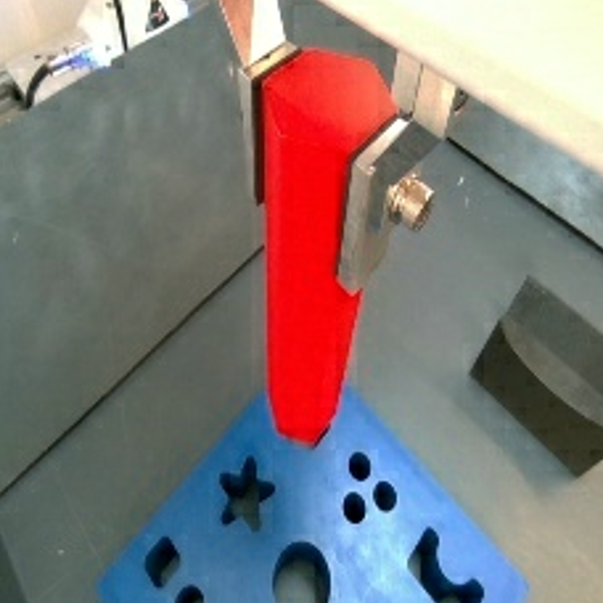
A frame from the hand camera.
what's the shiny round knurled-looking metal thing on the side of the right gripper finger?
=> A screw or bolt head
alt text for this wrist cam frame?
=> A robot gripper holds a long faceted peg above a board with shaped cutouts.
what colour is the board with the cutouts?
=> The board is blue.
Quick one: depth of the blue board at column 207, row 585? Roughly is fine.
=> 30 cm
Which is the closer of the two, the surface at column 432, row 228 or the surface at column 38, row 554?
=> The surface at column 38, row 554
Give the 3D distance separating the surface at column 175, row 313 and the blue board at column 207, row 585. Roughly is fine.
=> 22 cm
